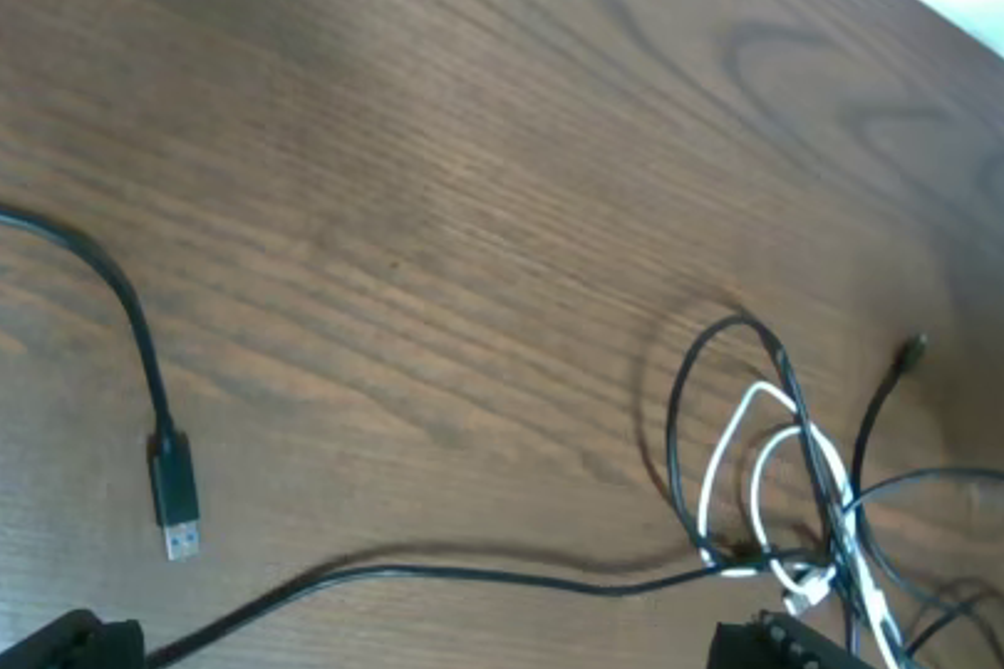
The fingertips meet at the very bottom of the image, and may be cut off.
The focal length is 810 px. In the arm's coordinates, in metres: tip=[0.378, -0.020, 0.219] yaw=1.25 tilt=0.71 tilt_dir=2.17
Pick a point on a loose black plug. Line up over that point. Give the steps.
Loose black plug: at (179, 499)
Spot straight below the gripper: (140, 515)
Error right in the picture ≈ 0.013 m
Error up in the picture ≈ 0.005 m
Picture right, in the arm's axes = (cos(yaw), sin(yaw)) = (cos(1.25), sin(1.25)) = (0.315, 0.949)
Picture up, in the arm's axes = (-sin(yaw), cos(yaw)) = (-0.949, 0.315)
Move = error right · picture right + error up · picture up = 0.013 · (0.315, 0.949) + 0.005 · (-0.949, 0.315) = (-0.001, 0.014) m
New position = tip + move = (0.378, -0.020) + (-0.001, 0.014) = (0.377, -0.006) m
Length of the move = √((-0.001)² + 0.014²) = 0.014 m
Lined up before the move (within 0.02 m)? 0.014 < 0.02, so yes
